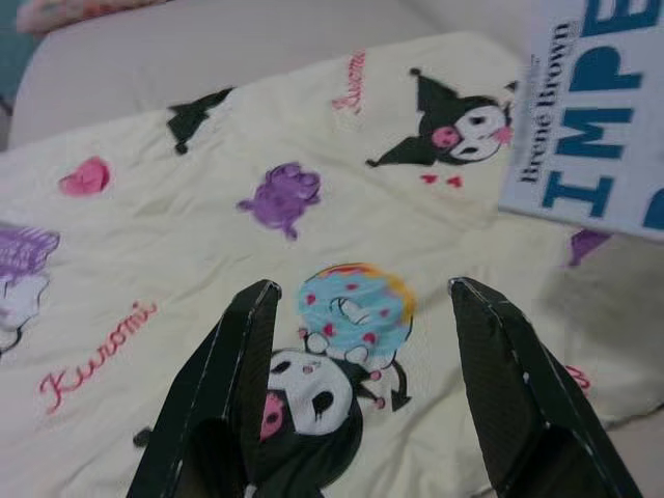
[INFO] depth to point (561,131) (cm): 29
[INFO] point (542,313) depth (cm): 42
[INFO] point (132,36) camera depth (cm): 95
[INFO] point (388,224) / point (132,36) distance (cm): 80
[INFO] distance from camera to point (388,224) (cm): 52
[INFO] farther object (point (300,27) | point (73,302)): point (300,27)
[INFO] depth at point (320,93) (cm): 66
[INFO] point (542,313) ↔ point (320,93) distance (cm): 45
